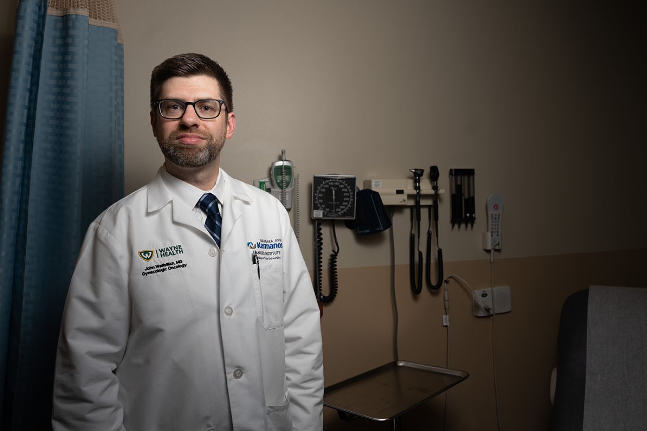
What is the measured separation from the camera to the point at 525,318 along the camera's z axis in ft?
8.90

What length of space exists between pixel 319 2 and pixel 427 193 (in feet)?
3.19

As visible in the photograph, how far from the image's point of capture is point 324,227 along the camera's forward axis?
2076mm

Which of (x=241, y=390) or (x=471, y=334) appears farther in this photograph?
(x=471, y=334)

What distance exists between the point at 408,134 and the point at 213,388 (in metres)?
1.52

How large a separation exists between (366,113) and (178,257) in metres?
1.23

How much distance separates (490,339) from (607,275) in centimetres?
100

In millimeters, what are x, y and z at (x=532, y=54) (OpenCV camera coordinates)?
(1176, -906, 2764)

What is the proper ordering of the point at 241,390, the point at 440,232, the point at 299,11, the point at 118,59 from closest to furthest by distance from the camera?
the point at 241,390 < the point at 118,59 < the point at 299,11 < the point at 440,232

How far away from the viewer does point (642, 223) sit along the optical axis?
124 inches

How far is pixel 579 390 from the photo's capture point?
4.71 feet

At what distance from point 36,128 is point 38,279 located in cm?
45

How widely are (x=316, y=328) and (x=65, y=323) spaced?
2.20 ft

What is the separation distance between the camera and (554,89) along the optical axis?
283 centimetres

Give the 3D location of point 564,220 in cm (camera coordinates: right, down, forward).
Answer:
(141, 3, 286)

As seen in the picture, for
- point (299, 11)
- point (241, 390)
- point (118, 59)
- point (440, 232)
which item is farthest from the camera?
point (440, 232)

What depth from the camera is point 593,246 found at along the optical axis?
9.73 ft

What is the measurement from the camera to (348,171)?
2.14 metres

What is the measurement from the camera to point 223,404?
4.10ft

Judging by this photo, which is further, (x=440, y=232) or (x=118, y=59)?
(x=440, y=232)

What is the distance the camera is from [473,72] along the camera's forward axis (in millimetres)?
2545

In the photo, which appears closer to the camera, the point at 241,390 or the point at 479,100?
the point at 241,390

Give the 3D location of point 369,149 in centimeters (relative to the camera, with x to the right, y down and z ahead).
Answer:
(21, -29, 220)
